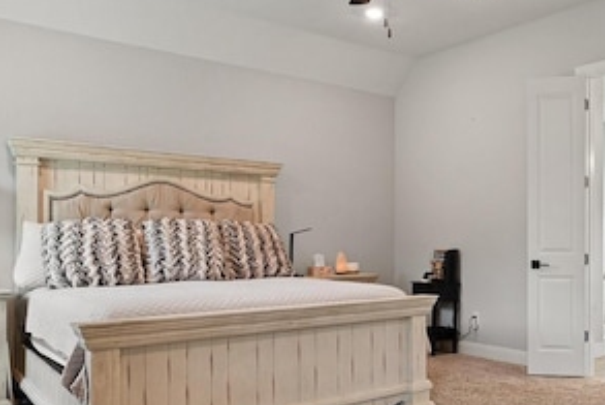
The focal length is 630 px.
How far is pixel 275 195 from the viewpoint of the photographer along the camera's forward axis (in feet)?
18.9

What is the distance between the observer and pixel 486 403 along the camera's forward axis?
12.3ft

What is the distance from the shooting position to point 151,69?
5291 millimetres

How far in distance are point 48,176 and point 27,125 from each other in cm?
38

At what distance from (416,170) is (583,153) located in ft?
6.27

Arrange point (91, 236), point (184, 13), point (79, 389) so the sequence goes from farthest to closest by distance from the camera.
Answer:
1. point (184, 13)
2. point (91, 236)
3. point (79, 389)

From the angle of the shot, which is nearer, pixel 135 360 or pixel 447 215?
pixel 135 360

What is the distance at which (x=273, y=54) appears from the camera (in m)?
5.67

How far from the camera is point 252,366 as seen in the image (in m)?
3.26

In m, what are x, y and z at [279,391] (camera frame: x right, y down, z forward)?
(-0.10, 0.99, 3.33)

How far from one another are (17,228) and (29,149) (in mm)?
530

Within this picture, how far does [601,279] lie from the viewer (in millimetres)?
5164

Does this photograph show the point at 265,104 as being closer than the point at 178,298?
No

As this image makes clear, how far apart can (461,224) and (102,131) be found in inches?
117

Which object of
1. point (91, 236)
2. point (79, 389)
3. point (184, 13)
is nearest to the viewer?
point (79, 389)

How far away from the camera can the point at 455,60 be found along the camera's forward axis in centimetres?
571

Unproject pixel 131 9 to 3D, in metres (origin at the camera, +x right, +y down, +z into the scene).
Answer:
(-1.16, -1.37, 4.99)

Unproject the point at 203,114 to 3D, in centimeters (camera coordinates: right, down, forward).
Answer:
(-75, -70, 548)

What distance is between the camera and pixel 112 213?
16.2ft

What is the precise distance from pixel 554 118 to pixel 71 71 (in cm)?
353

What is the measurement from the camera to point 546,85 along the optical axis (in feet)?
15.2

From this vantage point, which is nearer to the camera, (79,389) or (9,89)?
(79,389)

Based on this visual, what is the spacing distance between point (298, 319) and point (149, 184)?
7.20ft
